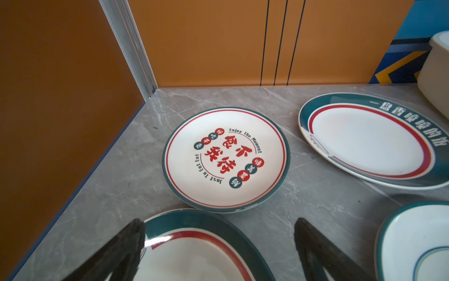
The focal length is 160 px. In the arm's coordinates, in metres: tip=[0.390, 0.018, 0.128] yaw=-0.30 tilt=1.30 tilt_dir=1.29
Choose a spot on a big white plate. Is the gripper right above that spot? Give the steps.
Big white plate: pixel (197, 247)
Where the gripper would land: (225, 269)
Offset right in the image ≈ -0.031 m
Offset up in the image ≈ 0.020 m
Image right, in the arm's axes = (cos(yaw), sin(yaw)) = (cos(-0.30), sin(-0.30)) = (0.955, -0.296)
Image up, in the arm's axes = (-sin(yaw), cos(yaw)) = (0.296, 0.955)
Move = offset right * image right + offset up * image up = -0.031 * (0.955, -0.296) + 0.020 * (0.296, 0.955) = (-0.024, 0.028) m
Goal = tip + move = (0.390, 0.018) + (-0.024, 0.028) = (0.366, 0.046) m
Distance to move = sqrt((-0.024)^2 + 0.028^2) = 0.037 m
Lined up (within 0.02 m)? 0.037 >= 0.02, so no
